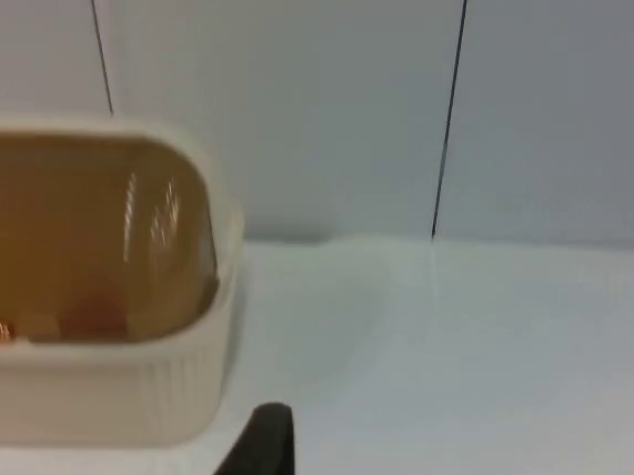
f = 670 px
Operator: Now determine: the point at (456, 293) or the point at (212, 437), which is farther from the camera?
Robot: point at (456, 293)
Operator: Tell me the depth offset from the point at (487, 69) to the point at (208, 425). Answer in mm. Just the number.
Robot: -156
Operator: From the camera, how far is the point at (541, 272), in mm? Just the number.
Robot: 803
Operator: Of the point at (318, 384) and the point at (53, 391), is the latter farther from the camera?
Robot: no
